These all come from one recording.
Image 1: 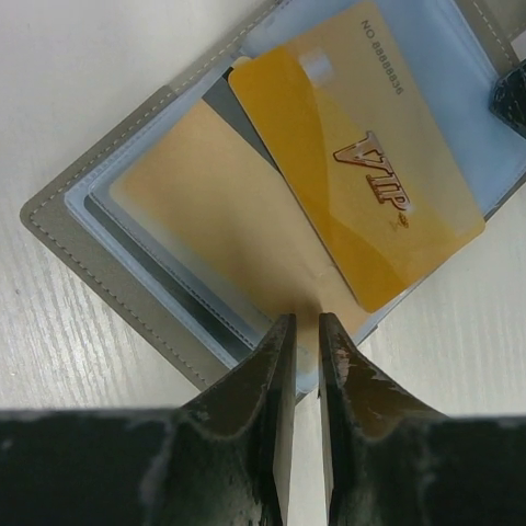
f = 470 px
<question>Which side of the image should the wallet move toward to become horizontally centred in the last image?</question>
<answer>Right.</answer>
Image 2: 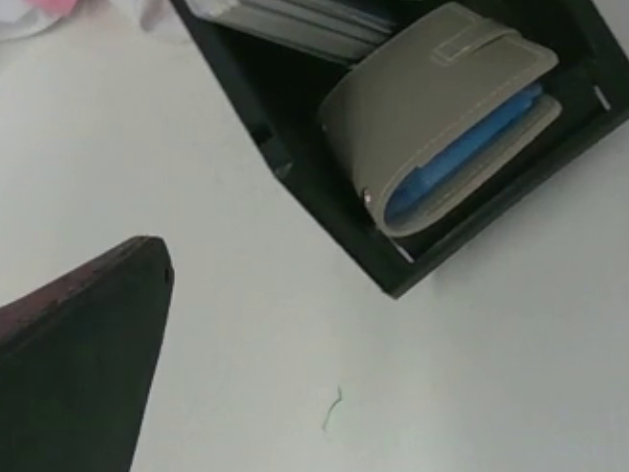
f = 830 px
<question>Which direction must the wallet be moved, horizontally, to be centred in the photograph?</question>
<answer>Left.</answer>
